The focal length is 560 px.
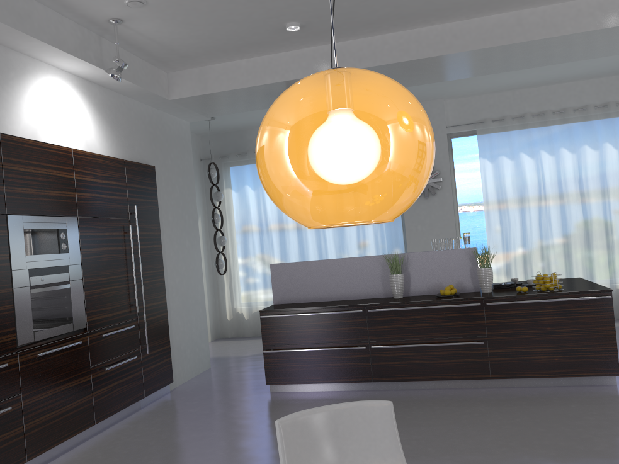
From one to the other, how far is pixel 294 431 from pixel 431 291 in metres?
3.74

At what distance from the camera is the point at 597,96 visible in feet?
26.6

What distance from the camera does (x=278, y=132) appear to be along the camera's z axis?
39.5 inches

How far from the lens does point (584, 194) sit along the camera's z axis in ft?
26.6

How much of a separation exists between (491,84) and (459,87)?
0.45 meters

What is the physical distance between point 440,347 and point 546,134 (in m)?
4.48

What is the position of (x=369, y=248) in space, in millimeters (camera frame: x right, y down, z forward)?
(952, 271, 8883)

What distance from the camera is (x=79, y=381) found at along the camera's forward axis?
4648 millimetres

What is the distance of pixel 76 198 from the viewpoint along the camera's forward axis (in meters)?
4.84

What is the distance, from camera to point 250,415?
5001mm

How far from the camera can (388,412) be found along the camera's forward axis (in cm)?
234

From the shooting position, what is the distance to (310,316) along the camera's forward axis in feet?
18.3

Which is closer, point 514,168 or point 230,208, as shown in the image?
point 514,168

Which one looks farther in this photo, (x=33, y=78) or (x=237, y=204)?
(x=237, y=204)

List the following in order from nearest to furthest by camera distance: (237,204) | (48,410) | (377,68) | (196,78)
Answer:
(48,410)
(377,68)
(196,78)
(237,204)

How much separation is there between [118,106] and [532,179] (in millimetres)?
5848

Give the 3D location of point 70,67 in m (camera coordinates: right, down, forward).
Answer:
(-2.07, -1.43, 4.85)

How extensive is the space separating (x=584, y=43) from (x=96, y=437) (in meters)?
5.83

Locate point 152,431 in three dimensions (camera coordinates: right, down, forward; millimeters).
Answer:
(-1349, 1718, 4799)

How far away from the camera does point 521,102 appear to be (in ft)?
27.5

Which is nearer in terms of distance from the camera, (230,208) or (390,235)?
(390,235)

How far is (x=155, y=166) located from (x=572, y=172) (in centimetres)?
583

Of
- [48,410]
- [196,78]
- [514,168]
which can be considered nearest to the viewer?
[48,410]
